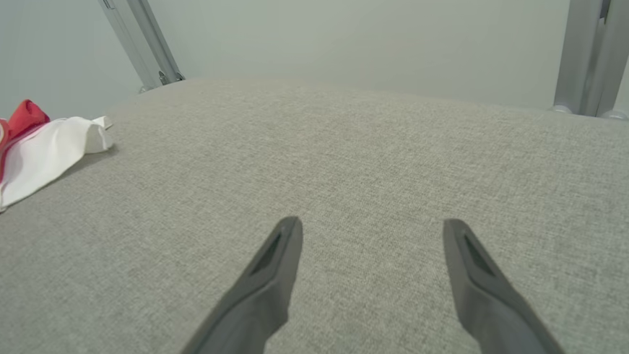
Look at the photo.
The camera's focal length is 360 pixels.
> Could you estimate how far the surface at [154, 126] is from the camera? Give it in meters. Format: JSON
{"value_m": 0.353}
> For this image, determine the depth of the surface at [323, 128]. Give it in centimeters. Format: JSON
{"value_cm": 26.6}
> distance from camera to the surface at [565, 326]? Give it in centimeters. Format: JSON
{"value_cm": 10.3}
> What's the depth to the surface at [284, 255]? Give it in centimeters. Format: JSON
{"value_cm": 9.0}
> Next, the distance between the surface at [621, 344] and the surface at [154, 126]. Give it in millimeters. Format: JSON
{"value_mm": 368}
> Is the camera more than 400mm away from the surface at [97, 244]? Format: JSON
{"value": false}
